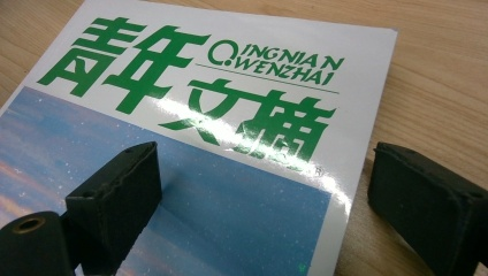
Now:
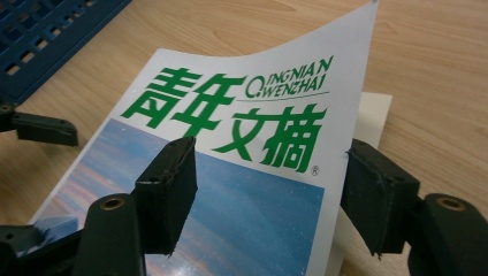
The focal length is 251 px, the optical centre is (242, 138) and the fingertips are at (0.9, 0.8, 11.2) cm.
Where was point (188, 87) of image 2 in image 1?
[126, 42]
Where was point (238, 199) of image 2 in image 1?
[199, 193]
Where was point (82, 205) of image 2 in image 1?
out of view
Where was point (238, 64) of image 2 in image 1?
[198, 19]
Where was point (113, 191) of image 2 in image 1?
[22, 184]
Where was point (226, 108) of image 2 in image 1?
[179, 72]
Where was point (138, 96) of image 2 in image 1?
[62, 55]
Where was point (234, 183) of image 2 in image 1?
[192, 171]
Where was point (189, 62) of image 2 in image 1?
[129, 10]
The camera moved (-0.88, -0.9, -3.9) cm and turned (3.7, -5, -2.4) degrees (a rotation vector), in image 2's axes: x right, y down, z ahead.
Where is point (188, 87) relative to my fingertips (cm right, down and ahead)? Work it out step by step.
Match in image 1: (126, 42)
Lens distortion: small
With the camera's turn undone = (126, 42) rotated by (-3.7, 5, 2.4) degrees = (157, 59)
Shift in x = 157 - 188 = -31 px
Pixels from centre = 157 - 242 = -85 px
Depth = (focal length * move right - pixels from centre * move ahead) / shift = (251 * (-0.88) - (-85) * (-3.9)) / (-31) = (-220.88 - 331.5) / (-31) = -552.38 / (-31) = 17.8 cm
Right of the camera = (x - centre x) * depth / focal length = (188 - 242) * 17.8 / 251 = -3.8 cm
Down from the camera = (y - centre y) * depth / focal length = (87 - 138) * 17.8 / 251 = -3.6 cm
Offset = (right, down, depth) - fingertips = (-3.8, -3.6, 17.8) - (0.9, 0.8, 11.2) = (-4.7, -4.4, 6.6) cm
Is that point where the fingertips would close? no
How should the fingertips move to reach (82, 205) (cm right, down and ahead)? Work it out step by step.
Match in image 1: out of view, so can't triangulate
Estimated depth ~ 16.2 cm
Right of the camera ~ -10.5 cm
Down from the camera ~ 4.4 cm
Offset = (right, down, depth) - fingertips = (-10.5, 4.4, 16.2) - (0.9, 0.8, 11.2) = (-11.4, 3.6, 5.0) cm
Is that point where the fingertips would close? no
